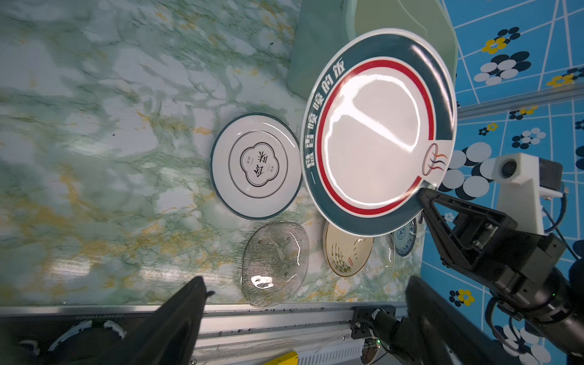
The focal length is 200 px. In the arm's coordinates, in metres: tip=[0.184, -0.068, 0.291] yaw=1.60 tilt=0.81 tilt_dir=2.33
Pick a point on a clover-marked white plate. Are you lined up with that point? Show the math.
Clover-marked white plate: at (256, 169)
Spot straight below the gripper: (188, 210)
Gap right in the image ≈ 0.109 m
Gap up in the image ≈ 0.063 m
Image right, in the arm's axes = (cos(yaw), sin(yaw)) = (cos(1.60), sin(1.60)) = (-0.029, 1.000)
Image up, in the arm's axes = (-sin(yaw), cos(yaw)) = (-1.000, -0.029)
Move = gap right * image right + gap up * image up = 0.109 * (-0.029, 1.000) + 0.063 * (-1.000, -0.029) = (-0.066, 0.107) m
Goal = tip + move = (0.184, -0.068) + (-0.066, 0.107) = (0.118, 0.039) m
Distance to move = sqrt((-0.066)^2 + 0.107^2) = 0.126 m
Lined up (within 0.02 m)? 0.126 >= 0.02, so no
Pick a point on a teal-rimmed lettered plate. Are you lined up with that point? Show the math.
Teal-rimmed lettered plate: at (378, 134)
Spot straight below the gripper: (188, 210)
Gap right in the image ≈ 0.129 m
Gap up in the image ≈ 0.088 m
Image right, in the arm's axes = (cos(yaw), sin(yaw)) = (cos(1.60), sin(1.60)) = (-0.029, 1.000)
Image up, in the arm's axes = (-sin(yaw), cos(yaw)) = (-1.000, -0.029)
Move = gap right * image right + gap up * image up = 0.129 * (-0.029, 1.000) + 0.088 * (-1.000, -0.029) = (-0.092, 0.126) m
Goal = tip + move = (0.184, -0.068) + (-0.092, 0.126) = (0.092, 0.058) m
Distance to move = sqrt((-0.092)^2 + 0.126^2) = 0.156 m
Lined up (within 0.02 m)? 0.156 >= 0.02, so no
